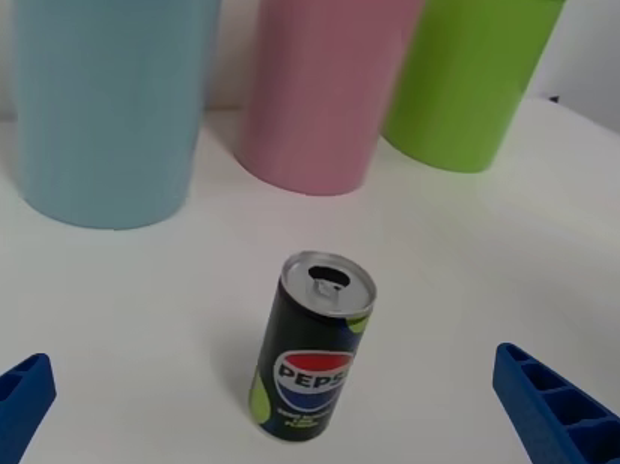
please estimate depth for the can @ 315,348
The depth is 12.0 inches.
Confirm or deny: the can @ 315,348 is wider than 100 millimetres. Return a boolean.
false
